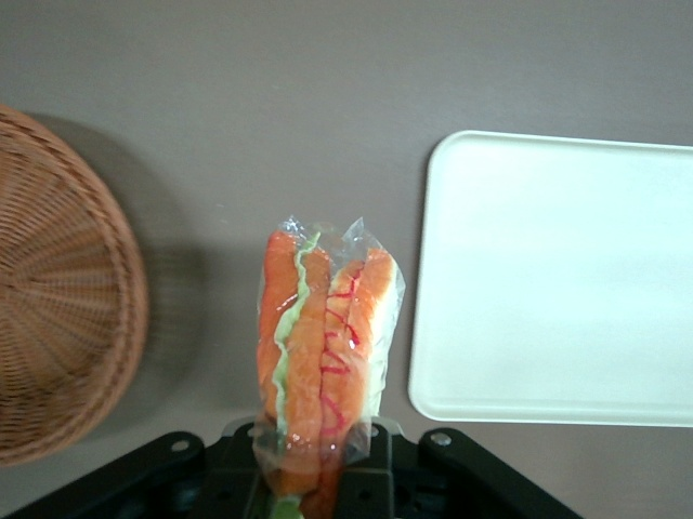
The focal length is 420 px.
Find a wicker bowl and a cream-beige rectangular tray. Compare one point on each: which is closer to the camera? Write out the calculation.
Wicker bowl: pixel (73, 285), depth ≈ 35.3 cm
Cream-beige rectangular tray: pixel (554, 296), depth ≈ 38.9 cm
Compare the depths: 35.3 < 38.9
Answer: wicker bowl
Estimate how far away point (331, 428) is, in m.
0.105
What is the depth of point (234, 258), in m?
0.372
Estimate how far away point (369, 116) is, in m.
0.357
